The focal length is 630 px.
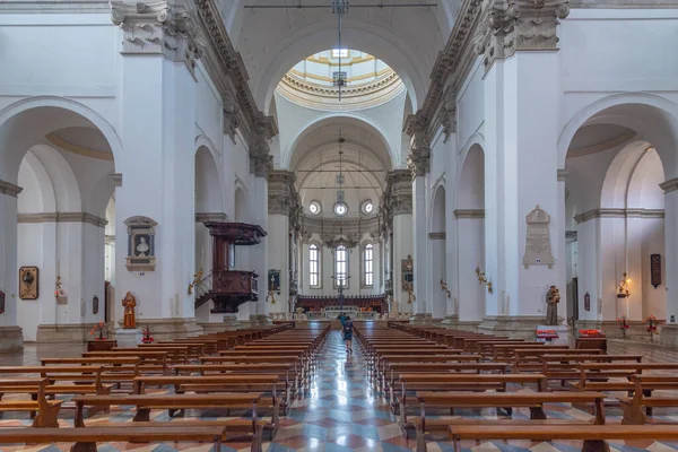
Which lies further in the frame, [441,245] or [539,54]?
[441,245]

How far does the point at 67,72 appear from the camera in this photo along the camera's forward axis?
602 inches

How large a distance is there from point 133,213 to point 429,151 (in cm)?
1633

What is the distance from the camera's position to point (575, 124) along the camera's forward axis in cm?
1497

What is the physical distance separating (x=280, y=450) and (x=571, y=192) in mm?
19477

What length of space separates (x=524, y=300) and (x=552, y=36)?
20.0 feet

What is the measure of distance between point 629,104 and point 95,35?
42.8 feet

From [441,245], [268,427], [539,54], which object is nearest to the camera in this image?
[268,427]

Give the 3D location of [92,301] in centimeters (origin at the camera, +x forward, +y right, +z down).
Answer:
(2117, -829, 252)

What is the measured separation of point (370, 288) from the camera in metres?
56.7

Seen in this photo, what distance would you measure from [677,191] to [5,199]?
54.5ft

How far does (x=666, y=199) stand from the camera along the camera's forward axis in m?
16.0

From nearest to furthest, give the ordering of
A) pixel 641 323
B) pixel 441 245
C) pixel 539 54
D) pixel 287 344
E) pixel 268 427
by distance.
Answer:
pixel 268 427
pixel 287 344
pixel 539 54
pixel 641 323
pixel 441 245

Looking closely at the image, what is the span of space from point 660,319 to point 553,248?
26.9ft

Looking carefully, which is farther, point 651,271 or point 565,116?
point 651,271

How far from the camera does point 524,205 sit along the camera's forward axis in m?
14.4

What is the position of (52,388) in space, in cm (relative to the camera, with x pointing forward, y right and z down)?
(657, -299, 169)

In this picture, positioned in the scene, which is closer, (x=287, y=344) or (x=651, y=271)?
(x=287, y=344)

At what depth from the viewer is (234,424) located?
4762 mm

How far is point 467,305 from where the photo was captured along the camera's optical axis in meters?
20.3

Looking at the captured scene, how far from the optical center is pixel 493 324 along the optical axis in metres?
15.3

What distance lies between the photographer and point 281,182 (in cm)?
3975

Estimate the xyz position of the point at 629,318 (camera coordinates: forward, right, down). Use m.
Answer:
(20.02, 9.23, 2.92)
